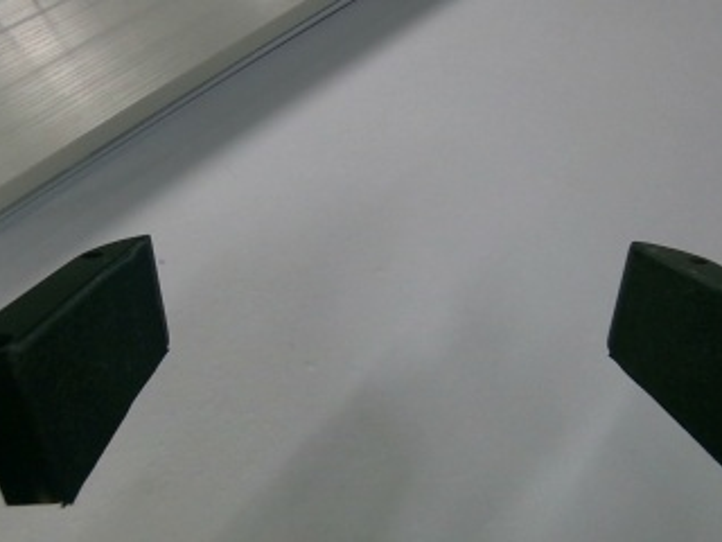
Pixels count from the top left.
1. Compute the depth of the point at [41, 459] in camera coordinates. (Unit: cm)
about 6.5cm
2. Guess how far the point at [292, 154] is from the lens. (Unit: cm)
about 21.5cm
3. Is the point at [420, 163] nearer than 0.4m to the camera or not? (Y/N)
Y
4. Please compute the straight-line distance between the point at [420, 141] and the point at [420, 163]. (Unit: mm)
about 14mm
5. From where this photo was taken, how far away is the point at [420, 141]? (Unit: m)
about 0.214m
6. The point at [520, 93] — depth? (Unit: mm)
about 226mm
